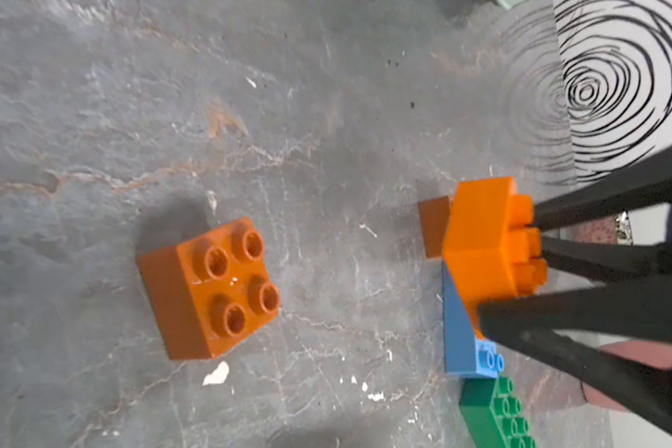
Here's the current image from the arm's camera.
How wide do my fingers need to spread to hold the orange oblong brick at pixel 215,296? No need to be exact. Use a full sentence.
A grasp on the orange oblong brick at pixel 215,296 requires a jaw opening of about 0.04 metres.

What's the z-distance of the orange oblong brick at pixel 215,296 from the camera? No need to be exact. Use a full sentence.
The orange oblong brick at pixel 215,296 lies at roughly 0.15 metres from the camera.

